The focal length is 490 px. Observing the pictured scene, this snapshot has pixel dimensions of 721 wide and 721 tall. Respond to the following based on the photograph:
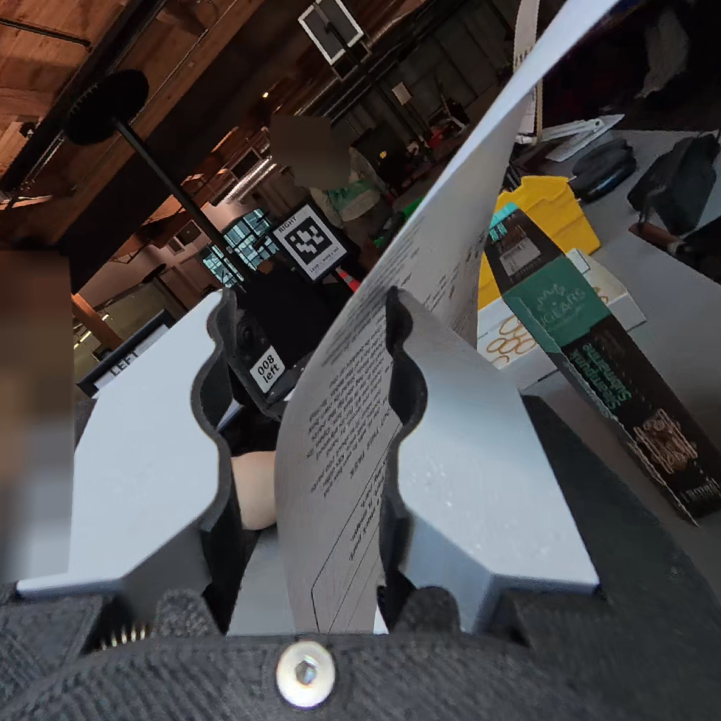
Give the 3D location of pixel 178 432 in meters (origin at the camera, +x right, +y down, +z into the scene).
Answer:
(-0.032, 0.012, 0.083)

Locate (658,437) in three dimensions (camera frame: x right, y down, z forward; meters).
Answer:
(0.156, 0.039, 0.280)

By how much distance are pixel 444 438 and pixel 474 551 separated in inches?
0.83

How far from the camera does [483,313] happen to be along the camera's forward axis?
2.235 feet

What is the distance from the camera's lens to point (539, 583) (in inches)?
2.64

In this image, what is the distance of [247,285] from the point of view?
1.986 metres

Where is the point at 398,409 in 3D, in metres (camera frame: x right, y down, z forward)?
(0.008, 0.010, 0.111)

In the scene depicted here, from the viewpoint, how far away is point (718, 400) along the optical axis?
35.6 cm

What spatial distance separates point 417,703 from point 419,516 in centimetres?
2.5

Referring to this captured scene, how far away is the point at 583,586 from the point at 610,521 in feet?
0.041

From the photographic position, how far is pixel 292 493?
140mm

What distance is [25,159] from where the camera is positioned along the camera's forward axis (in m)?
4.023

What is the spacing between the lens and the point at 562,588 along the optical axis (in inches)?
2.62

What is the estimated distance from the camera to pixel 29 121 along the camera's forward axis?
12.498 ft

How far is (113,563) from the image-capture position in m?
0.063
